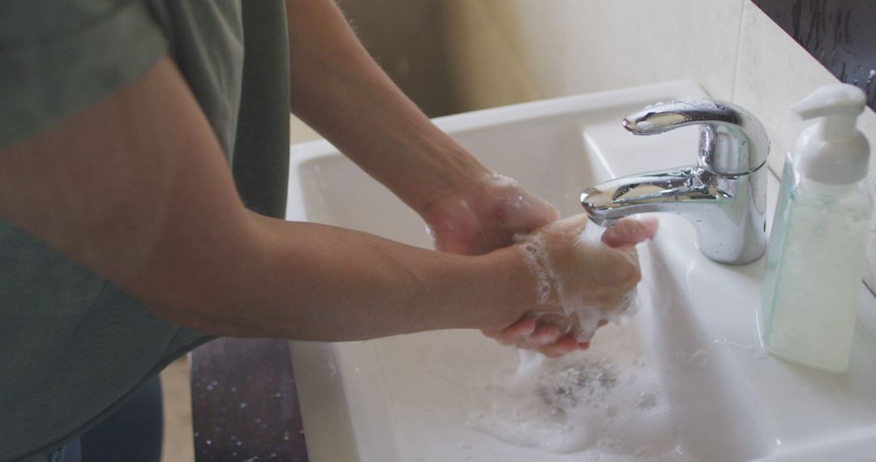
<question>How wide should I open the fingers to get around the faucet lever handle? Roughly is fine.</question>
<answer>4 centimetres</answer>
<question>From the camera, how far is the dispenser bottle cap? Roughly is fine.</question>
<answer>80 centimetres</answer>
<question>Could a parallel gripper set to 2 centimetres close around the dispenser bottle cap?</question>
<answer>no</answer>
